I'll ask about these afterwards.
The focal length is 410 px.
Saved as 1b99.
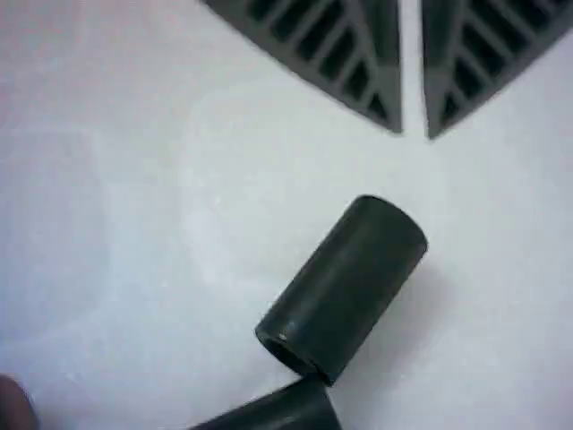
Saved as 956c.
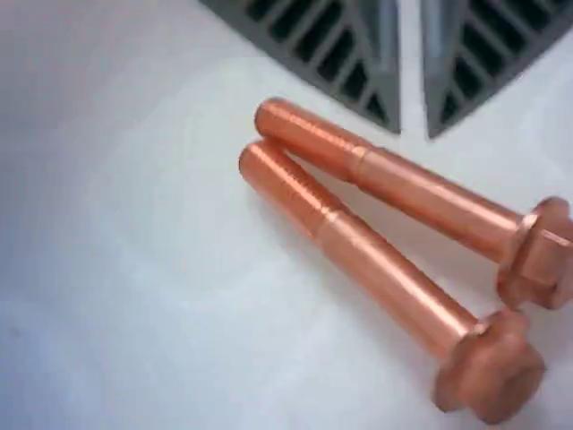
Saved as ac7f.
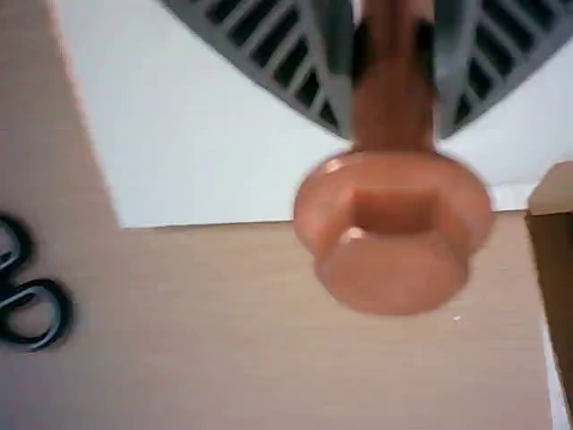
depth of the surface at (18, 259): 9.7 inches
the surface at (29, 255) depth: 9.8 inches
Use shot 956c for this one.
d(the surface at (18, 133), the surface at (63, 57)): 1.4 inches
